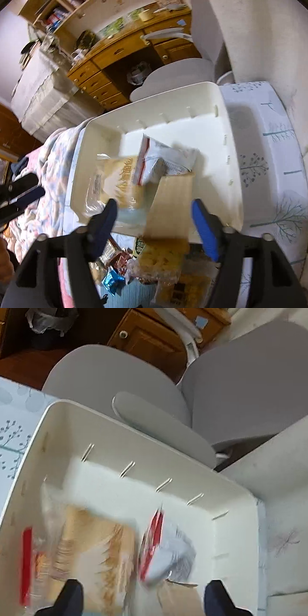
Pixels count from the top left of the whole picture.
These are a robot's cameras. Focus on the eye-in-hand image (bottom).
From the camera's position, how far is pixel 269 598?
422 millimetres

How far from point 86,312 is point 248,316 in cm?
86.6

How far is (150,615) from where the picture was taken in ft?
0.866

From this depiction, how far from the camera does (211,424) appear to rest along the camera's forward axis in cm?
65.0

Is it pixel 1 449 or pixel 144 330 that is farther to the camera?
pixel 144 330

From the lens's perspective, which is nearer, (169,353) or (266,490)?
(266,490)

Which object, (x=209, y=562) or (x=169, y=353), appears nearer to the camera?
(x=209, y=562)

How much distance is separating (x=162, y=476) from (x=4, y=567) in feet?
0.781

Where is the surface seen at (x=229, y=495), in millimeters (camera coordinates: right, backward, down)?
(115, -390, 49)

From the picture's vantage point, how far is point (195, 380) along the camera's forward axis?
0.818 metres

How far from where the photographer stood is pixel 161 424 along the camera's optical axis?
0.440 meters

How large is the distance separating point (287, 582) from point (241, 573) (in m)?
0.159

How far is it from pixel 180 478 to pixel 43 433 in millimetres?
194

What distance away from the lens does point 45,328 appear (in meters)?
1.176

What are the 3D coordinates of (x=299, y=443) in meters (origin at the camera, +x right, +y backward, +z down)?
(0.268, -0.435, -0.047)

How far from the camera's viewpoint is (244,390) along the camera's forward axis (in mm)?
624

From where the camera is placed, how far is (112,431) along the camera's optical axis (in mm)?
306

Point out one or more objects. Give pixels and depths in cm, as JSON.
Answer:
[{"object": "grey swivel chair", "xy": [249, 392], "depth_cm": 60.8}]
